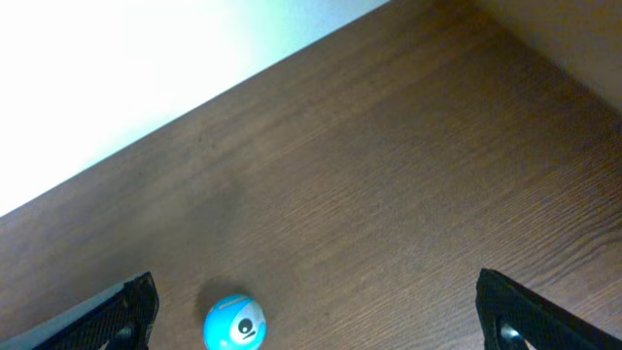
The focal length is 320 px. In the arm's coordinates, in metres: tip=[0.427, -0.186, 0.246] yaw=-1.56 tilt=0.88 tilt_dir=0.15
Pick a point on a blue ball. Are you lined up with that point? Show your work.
Blue ball: pixel (236, 327)
Where the gripper would land if lowered vertically: (348, 311)
Offset right in the image ≈ -0.098 m
Offset up in the image ≈ -0.015 m
Image right, in the arm's axes = (cos(yaw), sin(yaw)) = (cos(-1.56), sin(-1.56)) = (0.011, -1.000)
Image up, in the arm's axes = (-sin(yaw), cos(yaw)) = (1.000, 0.011)
Move = offset right · image right + offset up · image up = -0.098 · (0.011, -1.000) + (-0.015) · (1.000, 0.011) = (-0.016, 0.098) m
New position = tip + move = (0.427, -0.186) + (-0.016, 0.098) = (0.411, -0.088) m
Length of the move = √((-0.016)² + 0.098²) = 0.099 m
Lined up (within 0.02 m)? 0.099 ≥ 0.02, so no
